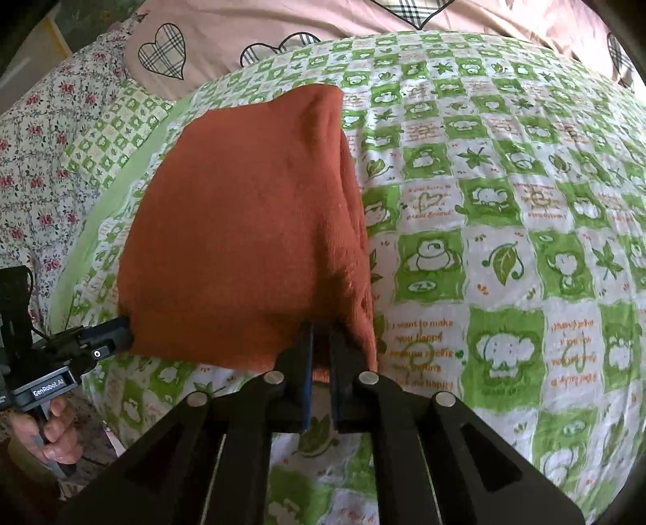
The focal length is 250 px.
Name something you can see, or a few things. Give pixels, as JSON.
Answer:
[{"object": "small-flowered fabric", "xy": [36, 141]}]

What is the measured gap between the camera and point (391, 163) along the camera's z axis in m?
0.185

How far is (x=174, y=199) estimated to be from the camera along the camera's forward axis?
0.623ft

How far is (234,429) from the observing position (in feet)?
0.179

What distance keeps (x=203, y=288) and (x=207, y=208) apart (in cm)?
6.3

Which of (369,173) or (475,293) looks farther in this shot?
(369,173)

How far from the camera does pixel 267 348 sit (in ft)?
0.407

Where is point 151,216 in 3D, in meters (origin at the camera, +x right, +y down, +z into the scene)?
(-0.162, -0.049, 0.194)

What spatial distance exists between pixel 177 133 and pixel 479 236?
54.6 cm

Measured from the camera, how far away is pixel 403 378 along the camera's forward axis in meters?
0.098

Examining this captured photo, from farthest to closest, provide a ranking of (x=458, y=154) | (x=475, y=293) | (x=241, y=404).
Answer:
(x=458, y=154) > (x=475, y=293) > (x=241, y=404)

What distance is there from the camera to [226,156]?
197mm

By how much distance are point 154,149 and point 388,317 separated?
0.595 meters

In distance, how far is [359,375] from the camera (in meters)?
0.078

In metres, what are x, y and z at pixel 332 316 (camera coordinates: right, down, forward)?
(0.005, 0.023, 0.116)

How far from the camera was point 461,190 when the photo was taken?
13.9 centimetres

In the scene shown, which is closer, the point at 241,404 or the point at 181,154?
the point at 241,404

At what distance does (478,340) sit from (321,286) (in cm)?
7.8
